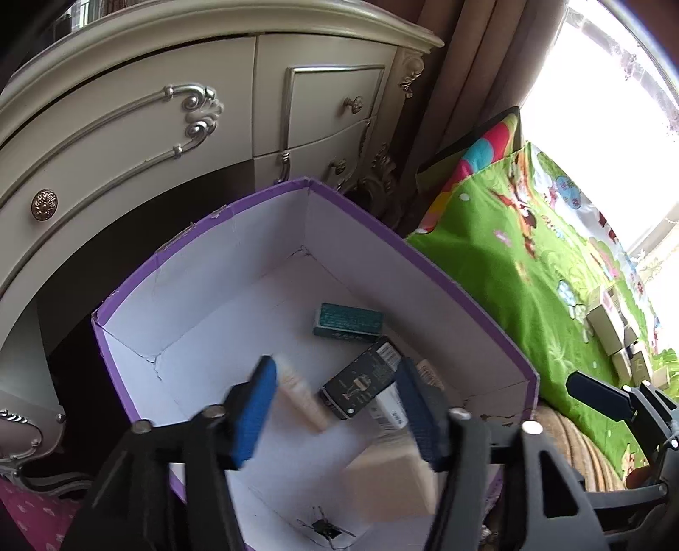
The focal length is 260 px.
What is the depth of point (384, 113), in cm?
39.7
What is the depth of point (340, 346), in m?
0.27
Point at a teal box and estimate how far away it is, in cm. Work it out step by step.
Position in the image: (348, 322)
Edge pixels: (315, 318), (382, 328)
Size in pixels = √((382 − 315)² + (328 − 318)²) = 68 px
Actual size ≈ 6.9 cm
Depth = focal length × actual size / size in pixels = 260 × 6.9 / 68 = 26.4 cm
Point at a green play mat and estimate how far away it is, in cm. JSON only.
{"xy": [531, 254], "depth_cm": 26.9}
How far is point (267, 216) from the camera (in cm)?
24.2
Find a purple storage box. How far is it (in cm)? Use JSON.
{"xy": [408, 267], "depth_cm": 22.5}
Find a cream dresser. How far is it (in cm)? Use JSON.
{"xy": [170, 127], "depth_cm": 16.6}
